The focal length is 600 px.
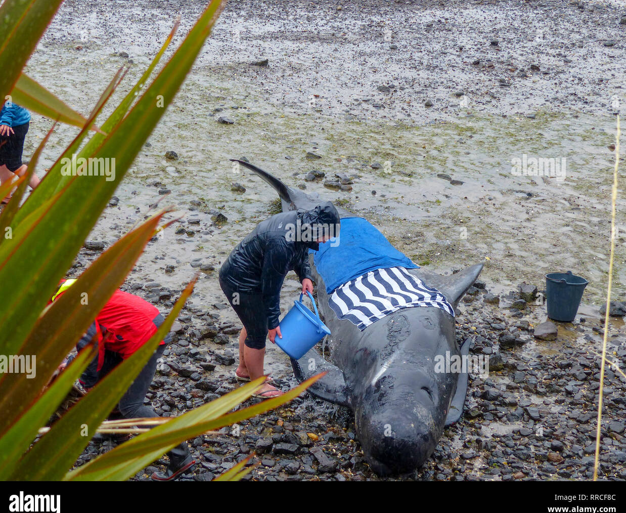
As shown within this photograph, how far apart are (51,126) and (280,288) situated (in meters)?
7.37

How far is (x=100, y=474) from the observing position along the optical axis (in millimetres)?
1033

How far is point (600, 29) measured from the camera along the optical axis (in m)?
16.7

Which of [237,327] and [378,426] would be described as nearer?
[378,426]

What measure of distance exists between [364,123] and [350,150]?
53.7 inches

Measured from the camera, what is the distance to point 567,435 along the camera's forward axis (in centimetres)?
485

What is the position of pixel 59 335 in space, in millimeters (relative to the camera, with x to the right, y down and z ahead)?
(-378, 117, 900)

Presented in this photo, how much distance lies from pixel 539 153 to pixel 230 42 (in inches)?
316

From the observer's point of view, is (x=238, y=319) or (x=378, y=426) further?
(x=238, y=319)

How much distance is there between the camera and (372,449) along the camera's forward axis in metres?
4.08

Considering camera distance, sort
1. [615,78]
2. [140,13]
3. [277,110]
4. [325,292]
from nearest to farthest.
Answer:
[325,292] < [277,110] < [615,78] < [140,13]

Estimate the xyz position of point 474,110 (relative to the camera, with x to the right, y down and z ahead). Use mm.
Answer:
(3217, -2913, 12046)

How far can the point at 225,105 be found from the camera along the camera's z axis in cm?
1155

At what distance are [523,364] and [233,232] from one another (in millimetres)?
3785

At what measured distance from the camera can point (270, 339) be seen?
496 centimetres

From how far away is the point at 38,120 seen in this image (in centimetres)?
1033

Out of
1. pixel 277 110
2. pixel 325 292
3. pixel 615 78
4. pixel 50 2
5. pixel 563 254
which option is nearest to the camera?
pixel 50 2

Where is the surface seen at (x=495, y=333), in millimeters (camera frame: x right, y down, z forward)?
(1840, 771, 6067)

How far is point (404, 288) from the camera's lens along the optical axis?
5.30m

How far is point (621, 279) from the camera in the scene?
7194mm

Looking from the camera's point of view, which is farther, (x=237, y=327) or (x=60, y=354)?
(x=237, y=327)

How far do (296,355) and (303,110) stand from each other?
7.75 m

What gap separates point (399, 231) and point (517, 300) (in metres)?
1.89
